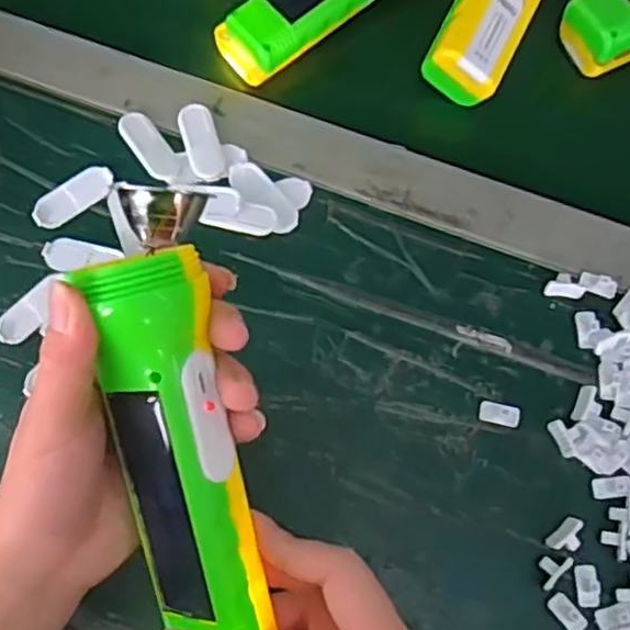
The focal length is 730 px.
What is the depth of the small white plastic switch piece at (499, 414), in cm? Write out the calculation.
Edges: (478, 410), (520, 420)
Real size ~ 2.3 cm
Size in the image = sqrt((520 - 478)**2 + (420 - 410)**2) = 43 px
Depth = focal length * real size / size in the image = 730 * 2.3 / 43 = 39.0 cm
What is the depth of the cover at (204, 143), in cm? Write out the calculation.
Edges: (191, 104), (212, 182)
Real size ~ 4.8 cm
Size in the image = sqrt((212 - 191)**2 + (182 - 104)**2) = 81 px
Depth = focal length * real size / size in the image = 730 * 4.8 / 81 = 43.3 cm
